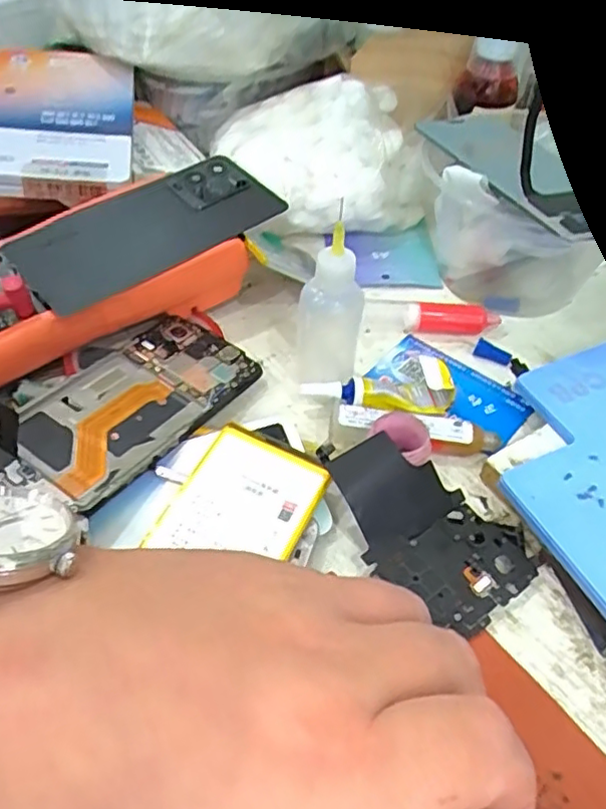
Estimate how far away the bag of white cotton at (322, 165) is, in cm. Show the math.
Edge pixels: (211, 154), (422, 154)
True size across the line of sight ≈ 15.4 cm
Size in pixels = 422 - 211 = 211 px
Focal length ≈ 650 px
Distance = focal length × true size / size in pixels = 650 × 15.4 / 211 = 47.4 cm
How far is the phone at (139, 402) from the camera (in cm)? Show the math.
Edge pixels: (36, 473), (225, 339)
True size across the line of sight ≈ 12.3 cm
Size in pixels = √((225 - 36)² + (473 - 339)²) = 232 px
Distance = focal length × true size / size in pixels = 650 × 12.3 / 232 = 34.5 cm
